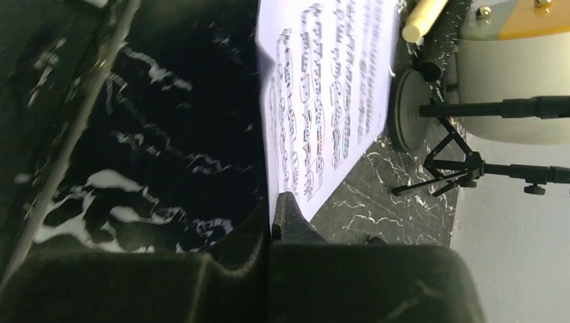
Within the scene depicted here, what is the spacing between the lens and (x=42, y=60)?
0.144 meters

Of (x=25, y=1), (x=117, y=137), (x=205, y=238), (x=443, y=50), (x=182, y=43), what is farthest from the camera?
(x=443, y=50)

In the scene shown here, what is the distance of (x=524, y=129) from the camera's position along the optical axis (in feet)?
1.516

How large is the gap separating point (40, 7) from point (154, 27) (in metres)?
0.051

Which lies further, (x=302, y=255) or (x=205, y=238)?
(x=205, y=238)

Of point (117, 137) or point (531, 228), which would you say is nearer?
point (117, 137)

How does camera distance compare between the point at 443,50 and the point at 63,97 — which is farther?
the point at 443,50

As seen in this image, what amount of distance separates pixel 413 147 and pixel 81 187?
15.15 inches

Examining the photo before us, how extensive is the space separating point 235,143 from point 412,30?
30.5cm

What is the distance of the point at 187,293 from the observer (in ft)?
0.104

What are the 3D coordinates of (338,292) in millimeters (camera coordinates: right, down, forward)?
(5, 13, 31)

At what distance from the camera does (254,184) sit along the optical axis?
242 millimetres

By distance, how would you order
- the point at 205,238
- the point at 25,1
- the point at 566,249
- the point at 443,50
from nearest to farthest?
the point at 25,1
the point at 205,238
the point at 443,50
the point at 566,249

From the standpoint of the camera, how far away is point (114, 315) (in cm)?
3.0

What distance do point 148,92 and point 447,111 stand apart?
14.01 inches

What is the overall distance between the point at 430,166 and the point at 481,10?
0.272 meters

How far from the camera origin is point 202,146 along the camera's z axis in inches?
8.09

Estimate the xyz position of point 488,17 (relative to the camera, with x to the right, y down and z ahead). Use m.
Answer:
(0.325, -0.230, 0.499)

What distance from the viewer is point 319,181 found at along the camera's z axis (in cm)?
22.2

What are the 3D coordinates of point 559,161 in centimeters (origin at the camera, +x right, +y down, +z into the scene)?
(55.0, 0.1, 62.3)

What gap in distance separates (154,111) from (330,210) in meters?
0.197

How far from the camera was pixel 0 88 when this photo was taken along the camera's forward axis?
135 millimetres

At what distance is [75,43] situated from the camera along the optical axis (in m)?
0.153
